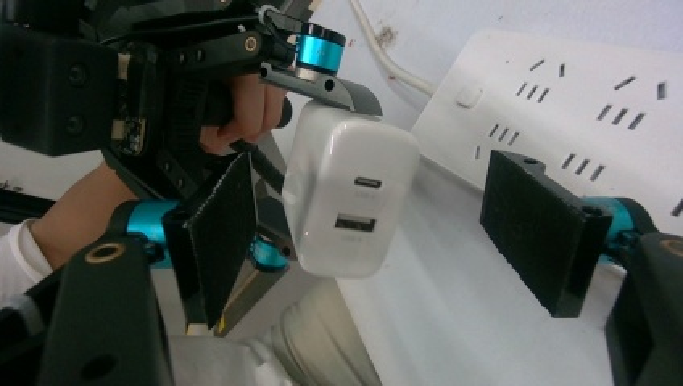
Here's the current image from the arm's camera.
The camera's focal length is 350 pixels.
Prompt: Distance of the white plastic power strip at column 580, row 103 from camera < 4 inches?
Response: no

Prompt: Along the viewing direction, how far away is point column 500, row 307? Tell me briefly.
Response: Looks like 7.3 inches.

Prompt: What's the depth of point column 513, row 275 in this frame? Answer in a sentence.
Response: I'd say 7.3 inches.

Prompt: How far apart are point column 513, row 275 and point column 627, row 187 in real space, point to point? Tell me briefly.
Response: Around 2.8 inches.

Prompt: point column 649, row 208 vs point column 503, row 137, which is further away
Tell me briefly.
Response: Point column 503, row 137, by depth.

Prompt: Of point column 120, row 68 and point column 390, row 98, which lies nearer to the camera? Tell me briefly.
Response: Point column 120, row 68, it seems.

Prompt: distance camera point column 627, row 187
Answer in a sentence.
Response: That's 5.4 inches.

